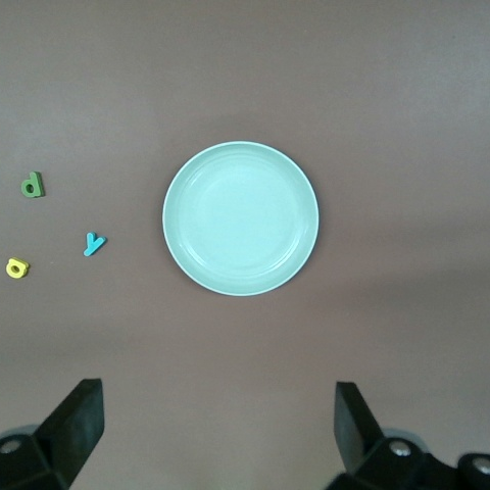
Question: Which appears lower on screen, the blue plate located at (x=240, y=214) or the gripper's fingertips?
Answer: the gripper's fingertips

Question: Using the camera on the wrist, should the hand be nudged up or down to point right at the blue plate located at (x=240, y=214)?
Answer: up

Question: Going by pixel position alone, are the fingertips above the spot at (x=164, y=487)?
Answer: yes

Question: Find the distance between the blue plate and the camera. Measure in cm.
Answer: 52

